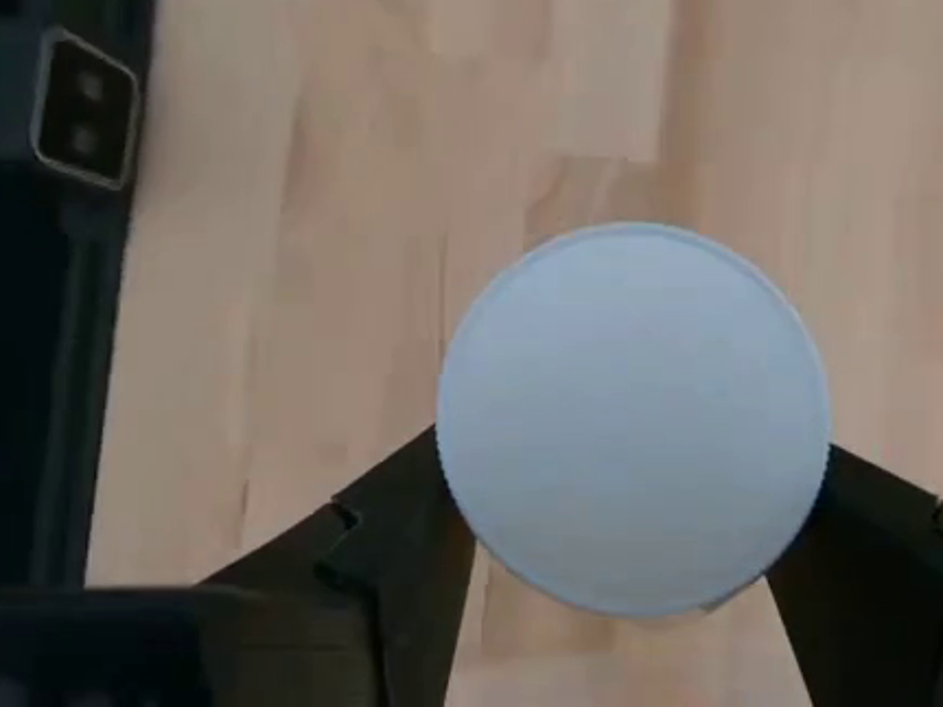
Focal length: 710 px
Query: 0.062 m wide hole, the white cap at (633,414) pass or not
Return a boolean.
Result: True
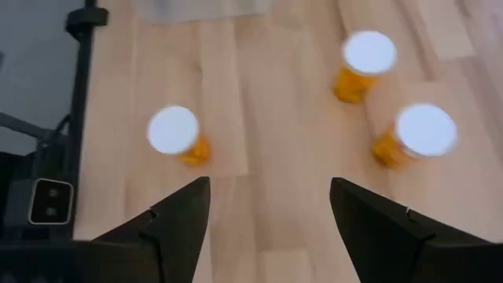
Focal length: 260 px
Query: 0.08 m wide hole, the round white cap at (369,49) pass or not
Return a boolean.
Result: True
